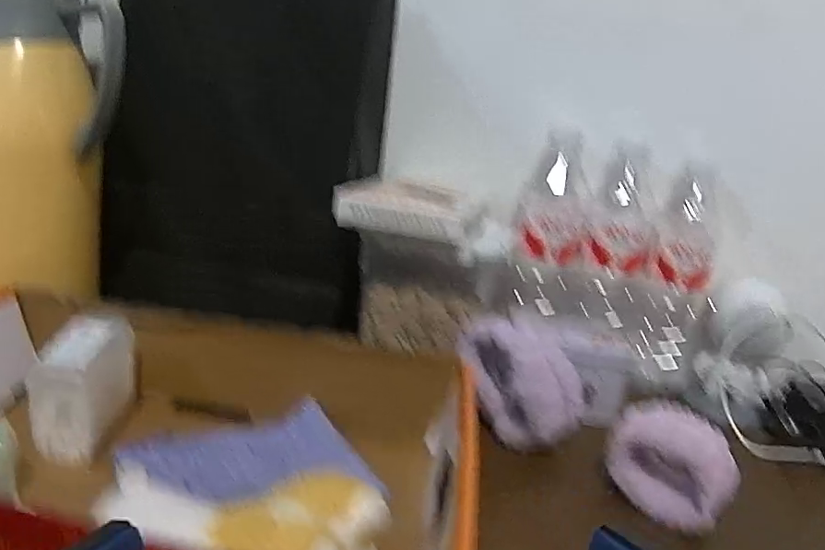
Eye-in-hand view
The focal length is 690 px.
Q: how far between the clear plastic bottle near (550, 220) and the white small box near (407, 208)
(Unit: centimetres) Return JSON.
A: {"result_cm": 15.4}
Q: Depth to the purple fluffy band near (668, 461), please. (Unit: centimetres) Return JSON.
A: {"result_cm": 40.0}
